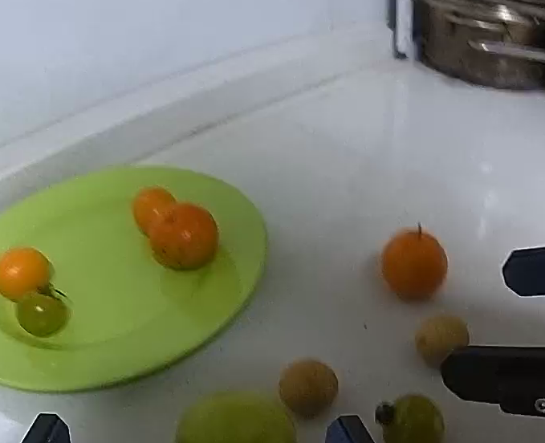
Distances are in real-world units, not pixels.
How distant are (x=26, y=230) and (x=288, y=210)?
201 mm

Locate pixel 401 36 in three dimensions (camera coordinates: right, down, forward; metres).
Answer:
(0.194, -0.274, 0.675)

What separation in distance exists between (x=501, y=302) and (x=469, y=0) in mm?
467

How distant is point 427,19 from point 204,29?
1.124ft

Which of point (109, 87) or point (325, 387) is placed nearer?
point (325, 387)

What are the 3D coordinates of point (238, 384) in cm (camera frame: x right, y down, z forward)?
(-1.6, 8.2, 24.1)

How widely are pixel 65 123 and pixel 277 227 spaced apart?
8.23 inches

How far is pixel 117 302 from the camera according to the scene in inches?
11.30

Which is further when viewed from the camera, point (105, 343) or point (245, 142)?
point (245, 142)

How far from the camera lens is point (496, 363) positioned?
12.9 cm

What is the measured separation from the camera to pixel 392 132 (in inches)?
19.17

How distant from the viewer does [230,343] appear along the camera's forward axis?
26.4 cm

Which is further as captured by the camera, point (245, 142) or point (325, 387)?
point (245, 142)

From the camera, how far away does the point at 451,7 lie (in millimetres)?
580

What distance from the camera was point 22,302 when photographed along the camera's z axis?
252mm

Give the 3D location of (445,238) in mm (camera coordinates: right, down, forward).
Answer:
(125, 9, 339)

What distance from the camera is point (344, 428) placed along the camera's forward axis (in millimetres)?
105

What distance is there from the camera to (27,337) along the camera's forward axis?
0.259 m

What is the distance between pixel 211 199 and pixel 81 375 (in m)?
0.168

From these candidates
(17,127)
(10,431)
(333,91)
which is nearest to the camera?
(10,431)

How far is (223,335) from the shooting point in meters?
0.269

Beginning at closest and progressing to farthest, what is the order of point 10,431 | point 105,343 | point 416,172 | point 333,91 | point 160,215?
point 10,431 < point 105,343 < point 160,215 < point 416,172 < point 333,91

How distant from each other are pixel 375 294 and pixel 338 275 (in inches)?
1.09
